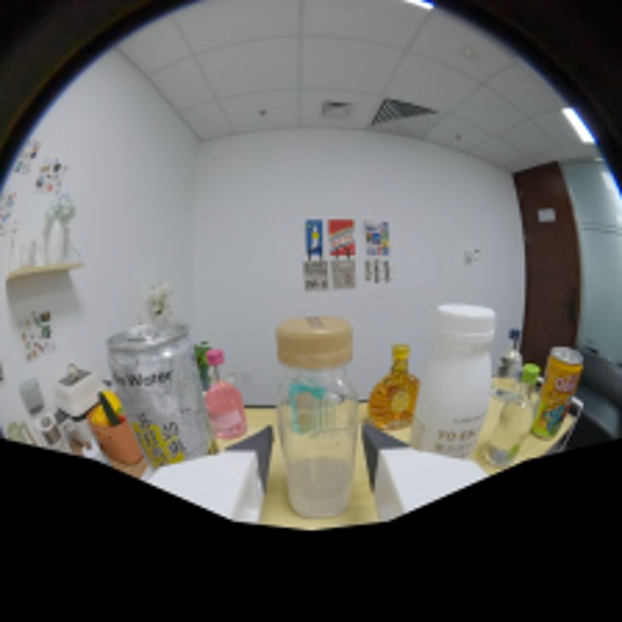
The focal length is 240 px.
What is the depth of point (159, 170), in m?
1.14
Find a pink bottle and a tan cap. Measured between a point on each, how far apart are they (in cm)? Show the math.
Pink bottle: pixel (226, 406), depth ≈ 22.3 cm
Tan cap: pixel (301, 342), depth ≈ 10.8 cm
Offset across the image ≈ 11.6 cm
Depth offset = 22.3 - 10.8 = 11.5 cm
Total distance = √(offset across the image² + depth offset²) = √(11.6² + 11.5²) = 16.3 cm
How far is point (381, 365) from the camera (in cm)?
206.7
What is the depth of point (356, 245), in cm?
189.1
